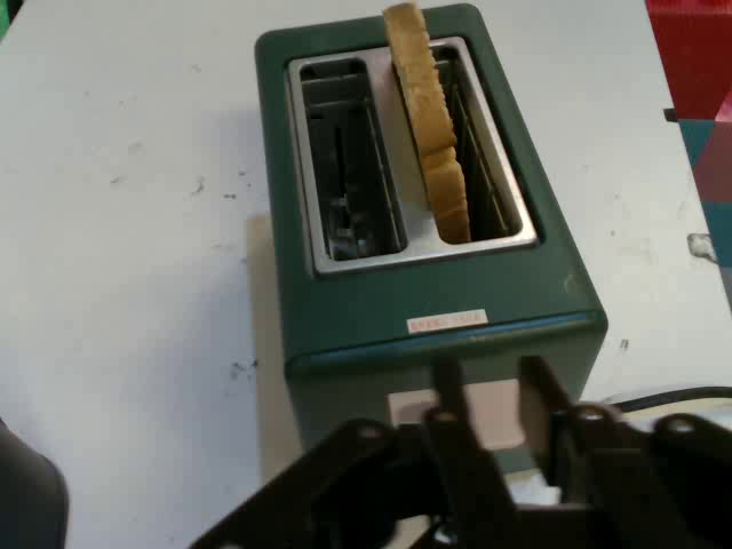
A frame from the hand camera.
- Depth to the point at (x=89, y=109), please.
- It's 60.8 centimetres away.
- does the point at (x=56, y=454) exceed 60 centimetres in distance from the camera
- no
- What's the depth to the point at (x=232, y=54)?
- About 64.1 centimetres.
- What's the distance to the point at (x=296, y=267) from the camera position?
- Maybe 28.5 centimetres.
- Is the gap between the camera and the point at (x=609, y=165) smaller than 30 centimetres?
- no
